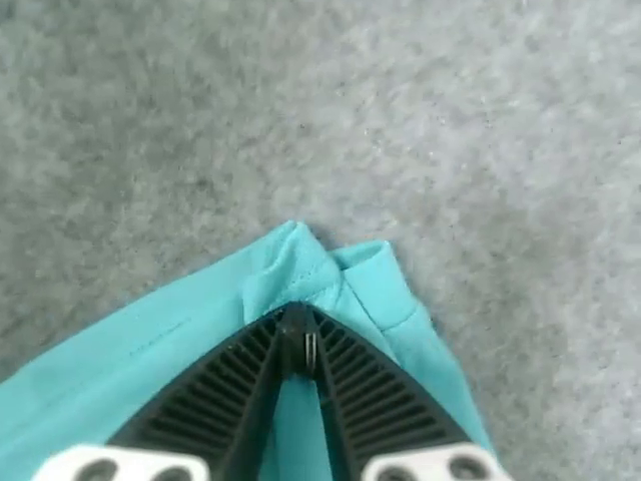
(1) Depth estimate for the point at 590,84, please.
A: 159 mm
B: 73 mm
Solution: A
(2) I want to know how far the teal shirt at 181,351 is from the camera.
A: 41 mm
B: 24 mm
C: 118 mm
D: 70 mm
Solution: C
(3) i need the depth for the point at 500,460
A: 294 mm
B: 204 mm
C: 142 mm
Solution: C
(4) Distance between the teal shirt at 181,351 and the point at 442,394 please
A: 73 mm
B: 153 mm
Solution: A
(5) How far into the scene is the point at 398,185, counting from the camera?
A: 82 mm
B: 142 mm
Solution: B
(6) What's the range from the camera to the point at 425,295?
A: 205 mm
B: 141 mm
C: 297 mm
D: 97 mm
Solution: B
